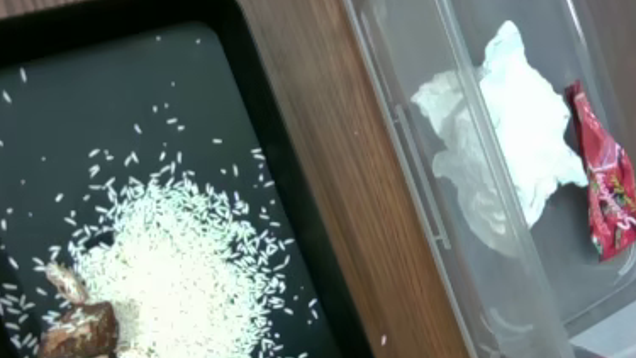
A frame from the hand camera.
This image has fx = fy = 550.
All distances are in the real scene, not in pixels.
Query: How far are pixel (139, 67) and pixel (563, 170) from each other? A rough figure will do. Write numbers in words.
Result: two hundred eighty-three millimetres
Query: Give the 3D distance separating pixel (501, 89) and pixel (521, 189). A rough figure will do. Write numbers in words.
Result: sixty-nine millimetres
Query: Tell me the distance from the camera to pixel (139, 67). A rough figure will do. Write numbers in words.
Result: three hundred thirty-eight millimetres
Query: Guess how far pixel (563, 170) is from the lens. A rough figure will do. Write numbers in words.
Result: three hundred seventy-two millimetres
